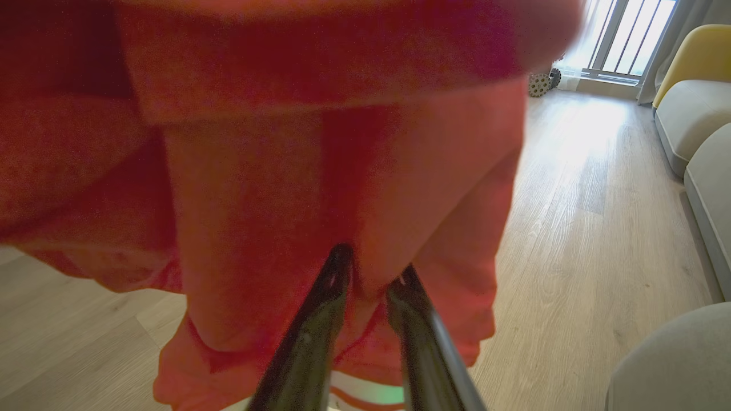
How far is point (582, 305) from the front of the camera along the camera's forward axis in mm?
722

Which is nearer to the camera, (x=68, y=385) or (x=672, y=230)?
(x=68, y=385)

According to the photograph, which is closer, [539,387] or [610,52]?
[539,387]

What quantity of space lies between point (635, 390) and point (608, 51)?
3.85m

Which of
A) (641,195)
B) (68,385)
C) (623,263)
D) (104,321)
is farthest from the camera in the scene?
(641,195)

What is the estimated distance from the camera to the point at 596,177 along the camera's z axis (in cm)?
132.1

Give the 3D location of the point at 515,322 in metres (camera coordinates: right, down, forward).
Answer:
(0.366, 0.285, 0.678)

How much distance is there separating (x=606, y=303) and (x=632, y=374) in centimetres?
39.9

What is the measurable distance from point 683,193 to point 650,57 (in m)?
2.45

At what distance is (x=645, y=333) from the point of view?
0.65 metres

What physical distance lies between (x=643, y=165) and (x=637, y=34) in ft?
7.60

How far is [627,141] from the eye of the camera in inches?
67.98

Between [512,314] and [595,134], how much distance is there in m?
1.78

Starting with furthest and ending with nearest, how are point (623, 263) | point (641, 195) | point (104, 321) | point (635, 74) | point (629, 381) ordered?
point (635, 74) > point (641, 195) > point (623, 263) > point (104, 321) > point (629, 381)

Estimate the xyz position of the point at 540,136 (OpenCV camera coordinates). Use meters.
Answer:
(1.118, -0.432, 1.774)

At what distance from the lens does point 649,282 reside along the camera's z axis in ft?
2.57

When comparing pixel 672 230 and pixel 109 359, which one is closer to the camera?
pixel 109 359

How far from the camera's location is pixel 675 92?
5.831 feet

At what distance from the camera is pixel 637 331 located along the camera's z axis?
654 millimetres

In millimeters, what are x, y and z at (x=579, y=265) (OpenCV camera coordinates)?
(651, 183, 843)

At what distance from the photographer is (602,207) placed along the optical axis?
1108 mm

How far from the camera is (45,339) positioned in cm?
61.6

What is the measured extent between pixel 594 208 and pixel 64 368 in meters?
1.68
